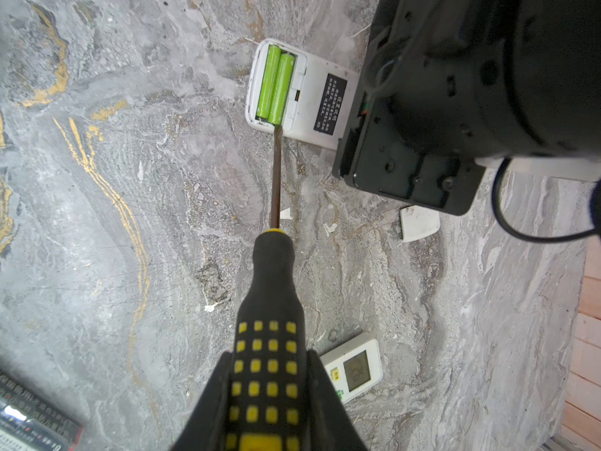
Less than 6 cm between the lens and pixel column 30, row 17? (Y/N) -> N
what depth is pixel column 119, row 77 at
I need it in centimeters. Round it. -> 14 cm
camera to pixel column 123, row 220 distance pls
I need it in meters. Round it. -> 0.16 m
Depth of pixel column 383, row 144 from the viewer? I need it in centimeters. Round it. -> 13 cm
